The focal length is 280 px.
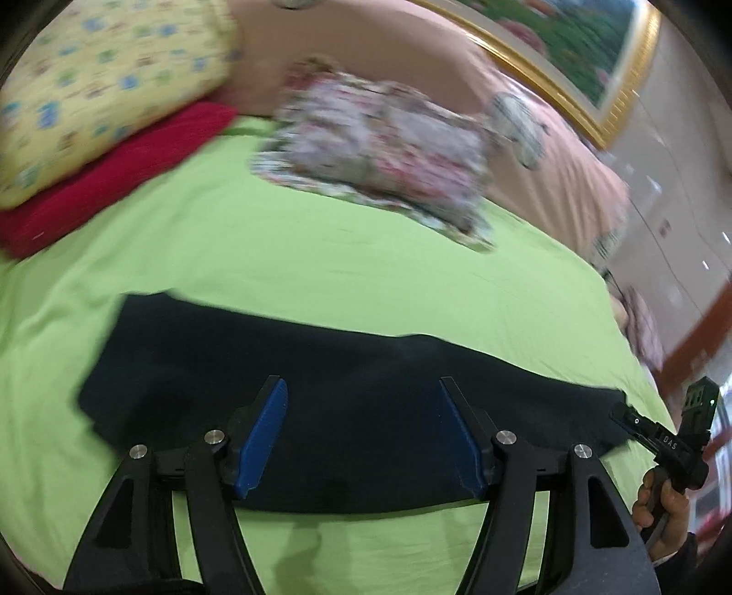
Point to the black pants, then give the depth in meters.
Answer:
(348, 375), 0.204 meters

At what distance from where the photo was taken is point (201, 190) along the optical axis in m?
0.305

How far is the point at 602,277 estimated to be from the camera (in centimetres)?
77.3

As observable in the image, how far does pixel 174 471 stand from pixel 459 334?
31.2 cm

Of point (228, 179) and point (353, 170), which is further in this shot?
point (353, 170)

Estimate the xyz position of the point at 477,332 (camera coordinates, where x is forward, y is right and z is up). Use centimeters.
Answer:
(33.5, 14.9, -3.2)

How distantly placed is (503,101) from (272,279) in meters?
0.620

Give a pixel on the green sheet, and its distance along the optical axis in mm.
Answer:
(320, 256), 310 mm

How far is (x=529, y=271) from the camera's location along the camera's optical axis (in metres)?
0.511

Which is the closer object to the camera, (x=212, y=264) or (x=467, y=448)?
(x=467, y=448)

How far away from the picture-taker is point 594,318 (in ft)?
1.695

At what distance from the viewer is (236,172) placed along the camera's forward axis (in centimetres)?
36.7

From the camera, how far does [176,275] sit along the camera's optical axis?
21.6 centimetres

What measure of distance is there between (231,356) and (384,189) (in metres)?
0.378

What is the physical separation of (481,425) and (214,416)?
15.0 cm

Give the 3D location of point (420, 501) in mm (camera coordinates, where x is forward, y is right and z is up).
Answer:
(164, 43, -138)

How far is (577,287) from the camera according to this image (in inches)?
22.97

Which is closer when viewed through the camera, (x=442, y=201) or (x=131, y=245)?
(x=131, y=245)

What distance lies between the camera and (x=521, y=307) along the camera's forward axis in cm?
41.8
